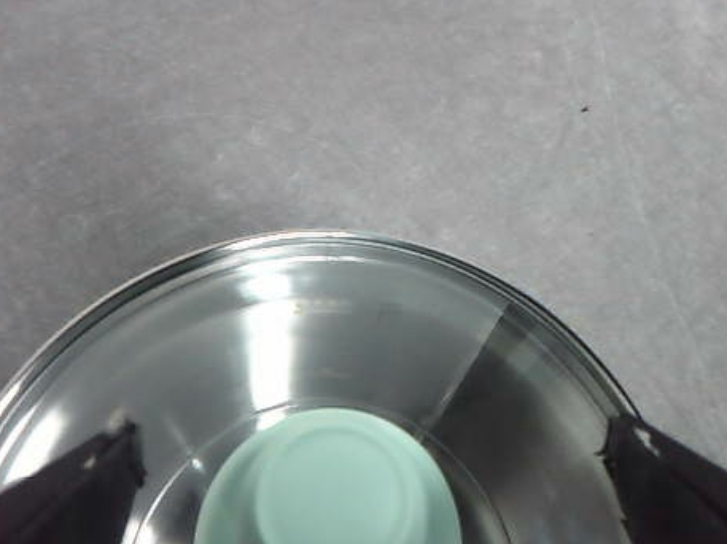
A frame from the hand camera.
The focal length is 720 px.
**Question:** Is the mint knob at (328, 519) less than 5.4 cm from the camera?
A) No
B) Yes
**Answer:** A

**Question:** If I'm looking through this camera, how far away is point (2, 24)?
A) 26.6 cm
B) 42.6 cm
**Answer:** B

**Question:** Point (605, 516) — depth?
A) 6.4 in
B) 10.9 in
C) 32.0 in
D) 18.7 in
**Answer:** A

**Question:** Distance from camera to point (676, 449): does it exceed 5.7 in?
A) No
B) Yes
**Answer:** A

